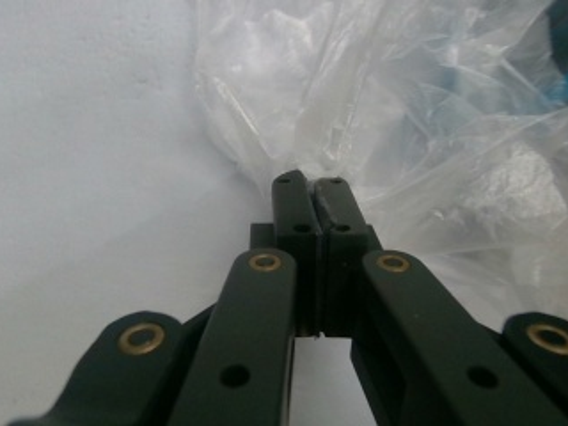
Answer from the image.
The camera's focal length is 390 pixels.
farther one between the surface at <213, 78> and the surface at <11, 256>: the surface at <213, 78>
farther one between the surface at <219, 130> and the surface at <36, 357>: the surface at <219, 130>
depth of the surface at <47, 220>: 10 centimetres
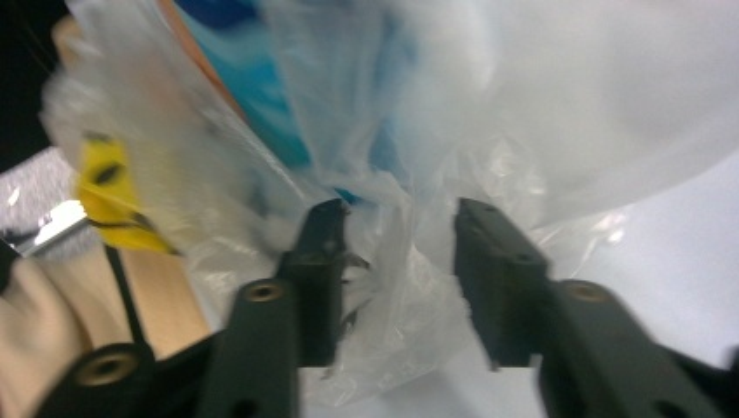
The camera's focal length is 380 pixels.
farther one between the surface at <58, 349> and the surface at <232, 380>: the surface at <58, 349>
farther one between the surface at <20, 209> and the surface at <513, 387>: the surface at <20, 209>
depth of the surface at <37, 145>: 104 centimetres
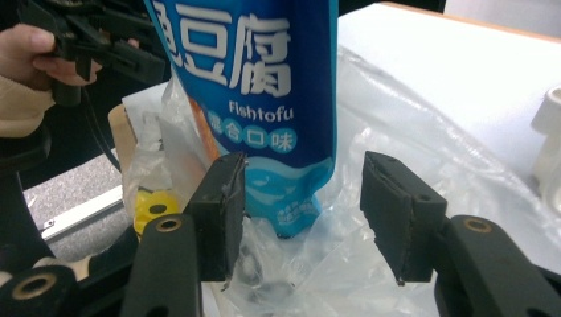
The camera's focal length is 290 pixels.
farther one between the surface at <365, 81> and the surface at <102, 48>: the surface at <365, 81>
farther one between the surface at <303, 245> and the surface at <290, 61>: the surface at <303, 245>
depth of the surface at <229, 60>: 14 centimetres
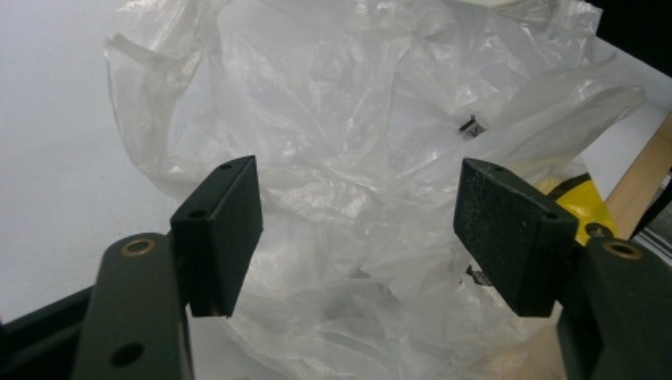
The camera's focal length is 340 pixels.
farther one between the surface at <108, 243> and the surface at <76, 320>: the surface at <108, 243>
farther one between the surface at <225, 67> and the surface at <298, 342>: the surface at <225, 67>
depth of the surface at <477, 228>: 10 centimetres
